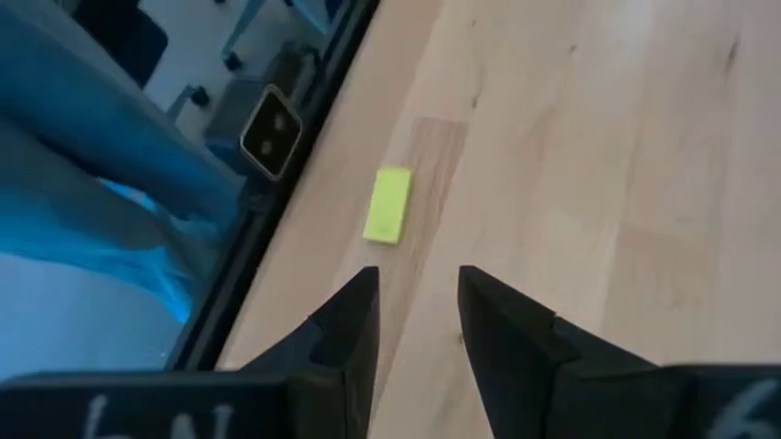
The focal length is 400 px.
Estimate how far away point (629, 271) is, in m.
0.20
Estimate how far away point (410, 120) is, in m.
0.26
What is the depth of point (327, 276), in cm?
23.1
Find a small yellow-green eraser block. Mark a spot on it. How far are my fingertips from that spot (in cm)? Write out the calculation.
Where the fingertips would meet: pixel (425, 288), depth ≈ 10.9 cm
Small yellow-green eraser block: pixel (394, 177), depth ≈ 24.2 cm
Forward = object depth - fingertip depth = 24.2 - 10.9 = 13.3 cm
Right of the fingertips ≈ -0.6 cm
Down from the fingertips ≈ -4.5 cm
Total distance = √(forward² + right² + down²) = √(13.3² + (-0.6)² + (-4.5)²) = 14.1 cm
